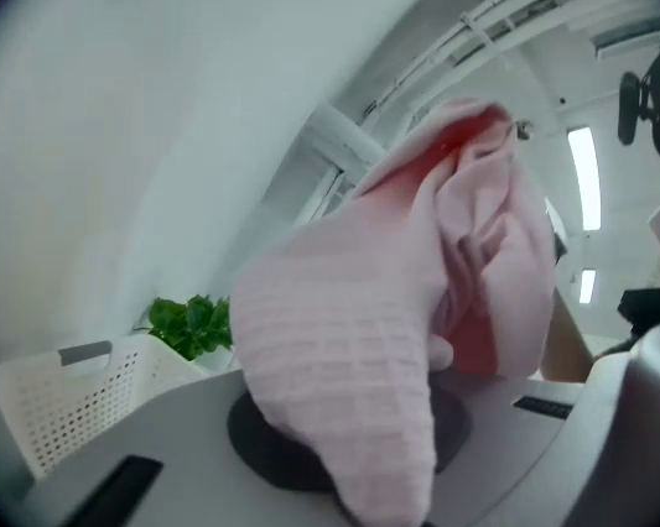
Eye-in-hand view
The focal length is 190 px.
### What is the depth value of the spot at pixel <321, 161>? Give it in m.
1.37

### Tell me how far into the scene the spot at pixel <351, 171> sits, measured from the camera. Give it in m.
1.24

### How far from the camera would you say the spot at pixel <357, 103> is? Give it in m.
1.33

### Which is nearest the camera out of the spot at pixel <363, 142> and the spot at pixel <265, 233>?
spot at pixel <363, 142>

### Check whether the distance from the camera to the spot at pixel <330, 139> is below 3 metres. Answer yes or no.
yes

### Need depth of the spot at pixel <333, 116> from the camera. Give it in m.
0.88

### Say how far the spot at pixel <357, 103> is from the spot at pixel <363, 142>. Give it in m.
0.81

